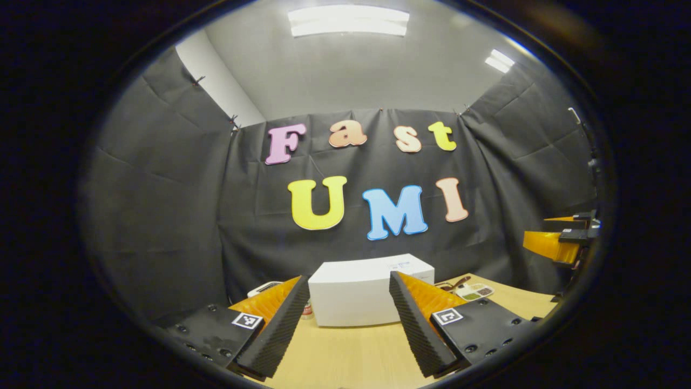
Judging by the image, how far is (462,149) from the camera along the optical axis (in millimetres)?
1093

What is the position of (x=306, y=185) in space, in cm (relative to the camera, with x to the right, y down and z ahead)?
(-23.2, -8.1, 100.9)

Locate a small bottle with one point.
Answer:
(307, 311)

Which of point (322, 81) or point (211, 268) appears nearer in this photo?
point (211, 268)

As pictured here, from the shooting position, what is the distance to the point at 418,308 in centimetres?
7.2

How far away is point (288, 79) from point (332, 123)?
167.9cm

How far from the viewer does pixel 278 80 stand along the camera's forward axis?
1.880m

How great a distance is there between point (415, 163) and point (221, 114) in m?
1.584

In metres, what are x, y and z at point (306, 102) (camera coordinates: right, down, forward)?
(-0.633, -1.745, 2.371)

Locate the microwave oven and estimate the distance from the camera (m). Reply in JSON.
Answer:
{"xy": [372, 289], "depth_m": 0.484}

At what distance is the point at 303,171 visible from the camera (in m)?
1.059

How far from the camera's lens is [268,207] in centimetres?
96.2

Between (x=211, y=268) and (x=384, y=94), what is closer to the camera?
(x=211, y=268)

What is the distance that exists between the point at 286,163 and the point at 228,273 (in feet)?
3.018

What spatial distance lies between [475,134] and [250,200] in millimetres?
1813

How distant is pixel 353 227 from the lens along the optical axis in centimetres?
93.4

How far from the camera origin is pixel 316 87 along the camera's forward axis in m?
2.090

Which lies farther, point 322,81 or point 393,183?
point 322,81

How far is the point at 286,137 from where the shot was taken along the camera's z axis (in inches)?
46.75
